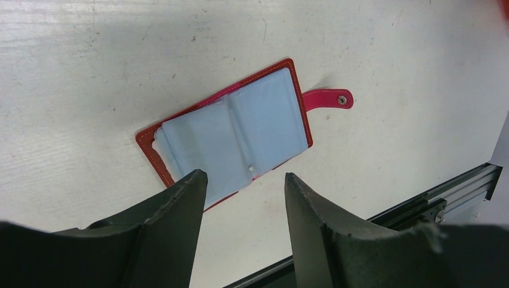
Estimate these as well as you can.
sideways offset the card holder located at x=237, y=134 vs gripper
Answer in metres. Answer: 0.010 metres to the left to line up with the card holder located at x=237, y=134.
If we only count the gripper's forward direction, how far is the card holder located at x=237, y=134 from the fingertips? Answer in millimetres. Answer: Something like 85 millimetres.
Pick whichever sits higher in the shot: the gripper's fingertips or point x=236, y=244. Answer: The gripper's fingertips are higher in the shot.
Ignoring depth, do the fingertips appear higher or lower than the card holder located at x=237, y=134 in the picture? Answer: The fingertips are lower in the picture.
